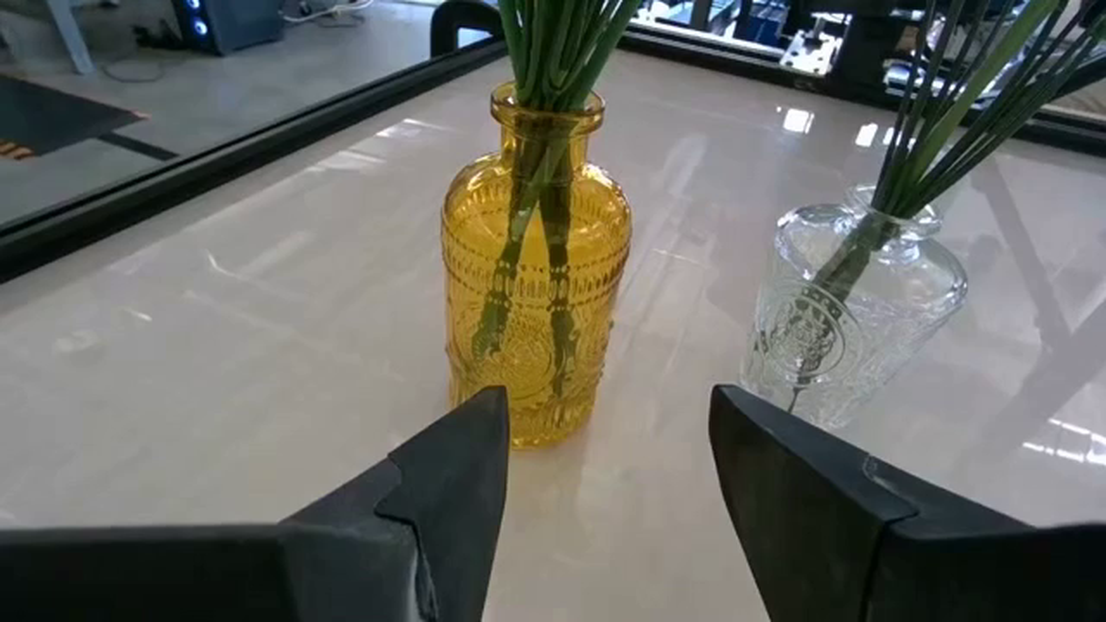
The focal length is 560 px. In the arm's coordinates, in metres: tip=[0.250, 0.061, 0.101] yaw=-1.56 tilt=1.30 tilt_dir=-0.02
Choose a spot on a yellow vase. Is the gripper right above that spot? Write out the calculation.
Yellow vase: pixel (533, 294)
Spot straight below the gripper: below the picture
Gap right in the picture ≈ -0.016 m
Gap up in the picture ≈ 0.070 m
Picture right, in the arm's axes = (cos(yaw), sin(yaw)) = (cos(-1.56), sin(-1.56)) = (0.011, -1.000)
Picture up, in the arm's axes = (-sin(yaw), cos(yaw)) = (1.000, 0.011)
Move = gap right × picture right + gap up × picture up = -0.016 × (0.011, -1.000) + 0.070 × (1.000, 0.011) = (0.070, 0.017) m
New position = tip + move = (0.250, 0.061) + (0.070, 0.017) = (0.320, 0.078) m
Length of the move = √(0.070² + 0.017²) = 0.072 m
Lined up (within 0.02 m)? 0.072 ≥ 0.02, so no
